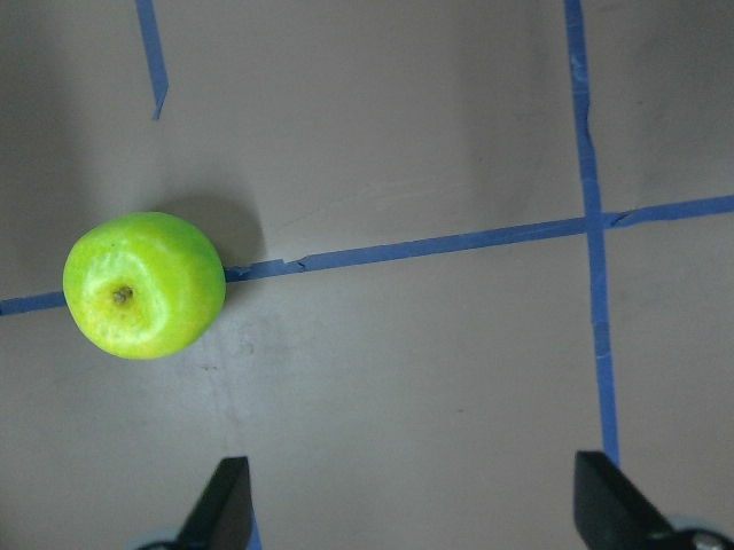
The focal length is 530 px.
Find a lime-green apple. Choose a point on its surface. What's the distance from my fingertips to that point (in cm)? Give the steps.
Where the fingertips would meet: at (408, 466), depth ≈ 16.0 cm
Lime-green apple: at (143, 275), depth ≈ 27.1 cm
Ahead = object depth - fingertip depth = 27.1 - 16.0 = 11.1 cm
Right of the fingertips ≈ -12.6 cm
Down from the fingertips ≈ -5.7 cm
Total distance = sqrt(ahead^2 + right^2 + down^2) = sqrt(11.1^2 + (-12.6)^2 + (-5.7)^2) = 17.7 cm
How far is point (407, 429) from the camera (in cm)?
34.8
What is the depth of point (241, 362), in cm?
34.5
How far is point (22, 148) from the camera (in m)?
0.326
